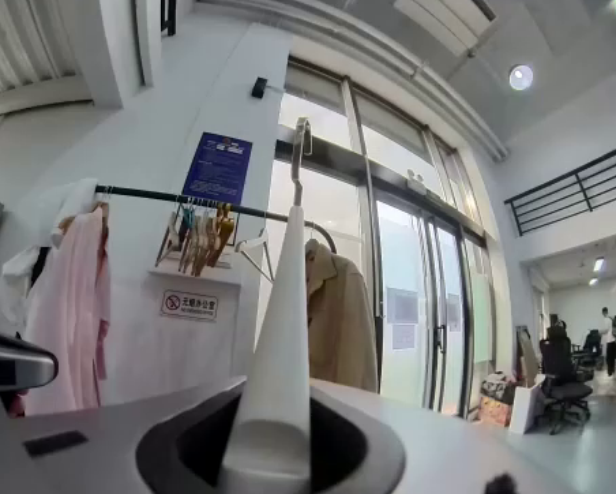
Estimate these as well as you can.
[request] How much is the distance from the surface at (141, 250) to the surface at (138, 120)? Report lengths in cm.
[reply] 89
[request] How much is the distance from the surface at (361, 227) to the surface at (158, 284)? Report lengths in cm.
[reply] 163
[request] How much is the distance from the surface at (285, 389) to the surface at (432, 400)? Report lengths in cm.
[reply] 247
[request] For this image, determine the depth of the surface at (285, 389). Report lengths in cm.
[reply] 6
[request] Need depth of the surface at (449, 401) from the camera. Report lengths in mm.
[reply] 1702
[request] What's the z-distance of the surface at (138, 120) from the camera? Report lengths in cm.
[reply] 94
